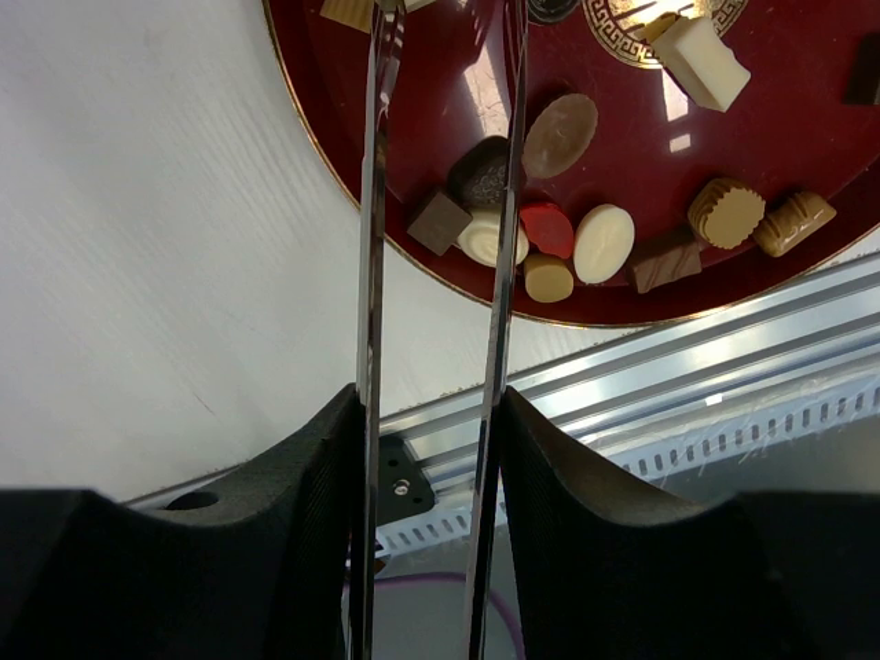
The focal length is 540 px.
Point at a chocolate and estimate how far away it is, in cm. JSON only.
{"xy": [604, 244], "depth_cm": 24.8}
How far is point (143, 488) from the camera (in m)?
0.351
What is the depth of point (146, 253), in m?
0.257
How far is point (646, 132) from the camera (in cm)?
23.7
